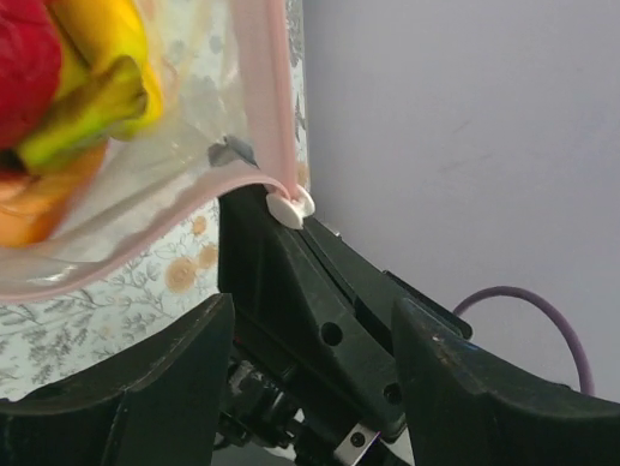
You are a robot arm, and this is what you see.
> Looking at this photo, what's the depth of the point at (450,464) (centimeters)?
8.3 centimeters
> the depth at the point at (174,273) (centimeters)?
49.2 centimeters
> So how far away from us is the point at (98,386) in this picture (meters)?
0.077 meters
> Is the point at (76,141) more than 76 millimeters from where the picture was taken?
Yes
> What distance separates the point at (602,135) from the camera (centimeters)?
46.6 centimeters
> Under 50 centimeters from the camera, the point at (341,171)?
No
